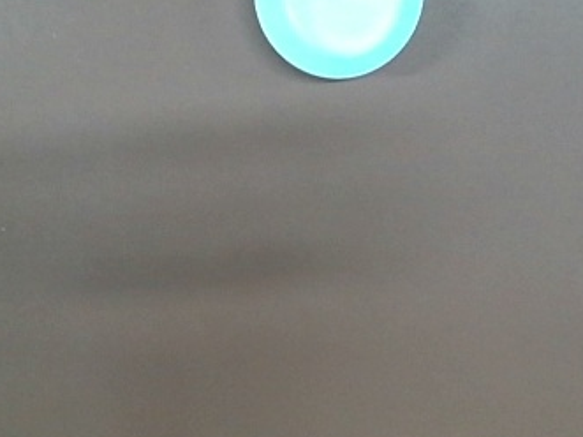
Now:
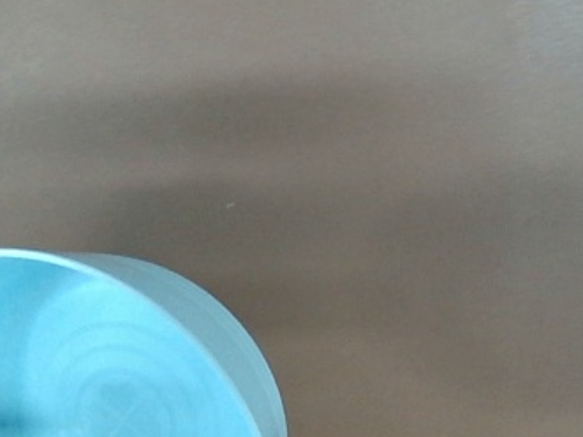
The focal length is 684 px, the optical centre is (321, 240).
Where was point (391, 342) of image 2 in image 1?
[166, 107]
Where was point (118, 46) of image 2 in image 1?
out of view
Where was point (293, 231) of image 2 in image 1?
[102, 39]
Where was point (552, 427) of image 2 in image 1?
[265, 155]
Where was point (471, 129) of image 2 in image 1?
out of view
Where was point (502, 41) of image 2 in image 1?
out of view
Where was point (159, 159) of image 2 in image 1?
out of view
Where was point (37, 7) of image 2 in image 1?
out of view
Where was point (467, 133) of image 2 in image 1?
out of view
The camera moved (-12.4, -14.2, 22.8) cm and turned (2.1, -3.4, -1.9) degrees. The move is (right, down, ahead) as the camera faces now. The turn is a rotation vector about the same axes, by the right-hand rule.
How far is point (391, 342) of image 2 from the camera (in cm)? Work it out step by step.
Same point in image 1: (166, 107)
Lens distortion: small
Without the rotation = (166, 107) rotated by (-2.1, 3.4, 1.9) degrees = (213, 130)
Parallax in y = 130 − 342 = -212 px
Pixels from centre = 130 − 240 = -110 px
Depth = (focal length × move down − pixels from centre × move ahead) / parallax = (684 × (-14.2) − (-110) × 22.8) / (-212) = (-9712.8 − (-2508)) / (-212) = -7204.8 / (-212) = 34.0 cm
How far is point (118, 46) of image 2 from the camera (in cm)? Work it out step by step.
Same point in image 1: out of view, so can't triangulate
Depth ≈ 32.2 cm
